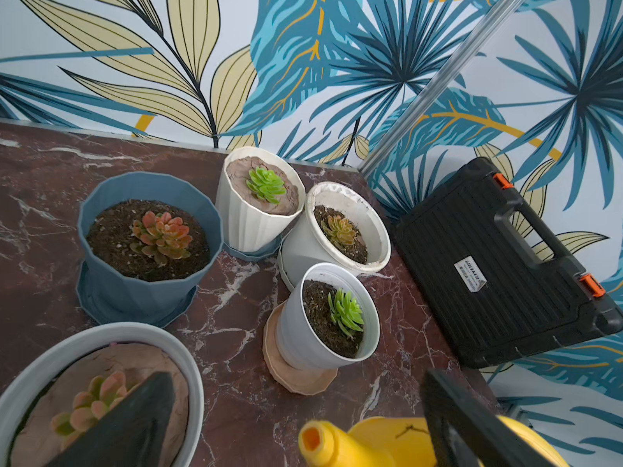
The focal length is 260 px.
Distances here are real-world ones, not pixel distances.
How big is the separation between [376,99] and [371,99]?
0.68 inches

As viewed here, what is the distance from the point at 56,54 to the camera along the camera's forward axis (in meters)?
0.345

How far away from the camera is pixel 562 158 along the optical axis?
0.583 meters

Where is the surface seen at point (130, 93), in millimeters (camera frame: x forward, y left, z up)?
(424, 307, 223)

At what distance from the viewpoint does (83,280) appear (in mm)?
298

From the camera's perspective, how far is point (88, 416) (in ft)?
0.575

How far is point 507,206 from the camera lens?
1.820 feet

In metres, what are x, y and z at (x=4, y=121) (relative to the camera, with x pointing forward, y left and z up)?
(0.357, 0.451, 0.154)

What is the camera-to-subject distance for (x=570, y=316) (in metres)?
0.486

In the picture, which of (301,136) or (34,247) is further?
(301,136)

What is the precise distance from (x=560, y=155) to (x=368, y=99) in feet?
1.412

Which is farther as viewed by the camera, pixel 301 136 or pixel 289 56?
pixel 301 136

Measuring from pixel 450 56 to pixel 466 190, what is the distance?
0.366 meters

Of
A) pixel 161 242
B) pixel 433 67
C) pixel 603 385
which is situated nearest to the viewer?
pixel 161 242

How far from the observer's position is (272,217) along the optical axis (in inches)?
14.40

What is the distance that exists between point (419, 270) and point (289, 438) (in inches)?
19.33

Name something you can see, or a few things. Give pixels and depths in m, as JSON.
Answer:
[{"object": "pinkish succulent", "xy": [93, 401], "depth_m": 0.178}]

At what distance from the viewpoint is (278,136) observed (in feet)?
2.150
